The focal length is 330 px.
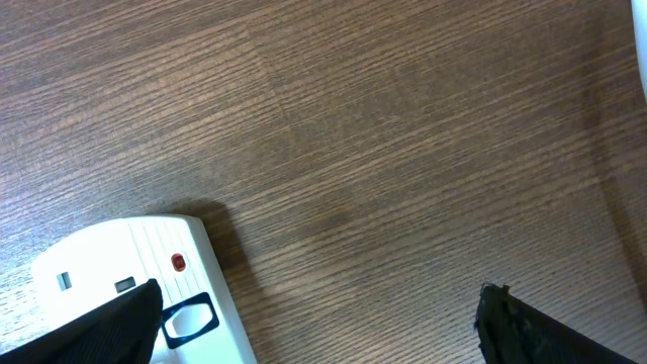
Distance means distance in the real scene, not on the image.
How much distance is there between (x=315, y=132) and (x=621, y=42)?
6.26 inches

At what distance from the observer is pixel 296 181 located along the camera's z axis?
6.23 inches

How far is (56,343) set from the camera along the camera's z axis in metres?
0.060

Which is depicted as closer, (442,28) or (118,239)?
(118,239)

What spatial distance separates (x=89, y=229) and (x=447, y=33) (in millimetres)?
187

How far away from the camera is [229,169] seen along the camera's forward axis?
159 millimetres

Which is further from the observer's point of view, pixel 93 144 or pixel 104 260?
pixel 93 144

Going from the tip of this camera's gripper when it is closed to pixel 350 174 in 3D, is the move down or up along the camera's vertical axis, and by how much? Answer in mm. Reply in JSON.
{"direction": "up", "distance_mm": 38}

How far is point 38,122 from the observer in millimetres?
163

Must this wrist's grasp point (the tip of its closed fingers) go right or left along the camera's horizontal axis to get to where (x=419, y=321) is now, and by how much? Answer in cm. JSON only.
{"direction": "right", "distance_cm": 4.6}

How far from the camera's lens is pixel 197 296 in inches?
5.23

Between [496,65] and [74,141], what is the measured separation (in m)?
0.214

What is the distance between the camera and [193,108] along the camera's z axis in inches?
6.40

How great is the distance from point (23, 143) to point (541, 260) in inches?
10.16

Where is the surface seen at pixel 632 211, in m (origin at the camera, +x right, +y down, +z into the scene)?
(0.148, 0.015, 0.154)

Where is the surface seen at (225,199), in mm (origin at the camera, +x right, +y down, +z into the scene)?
(-45, 9, 158)

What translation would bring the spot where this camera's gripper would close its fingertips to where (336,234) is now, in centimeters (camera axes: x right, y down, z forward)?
(0.8, -1.0, 6.0)

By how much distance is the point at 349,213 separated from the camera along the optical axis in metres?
0.156

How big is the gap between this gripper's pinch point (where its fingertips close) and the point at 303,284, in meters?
0.060

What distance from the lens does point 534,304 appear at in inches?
5.92

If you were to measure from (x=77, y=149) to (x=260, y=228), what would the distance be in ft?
0.328

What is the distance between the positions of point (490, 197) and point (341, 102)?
0.085m

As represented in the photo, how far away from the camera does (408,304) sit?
0.497ft

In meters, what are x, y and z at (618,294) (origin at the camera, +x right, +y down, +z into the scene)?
(0.138, 0.053, 0.150)
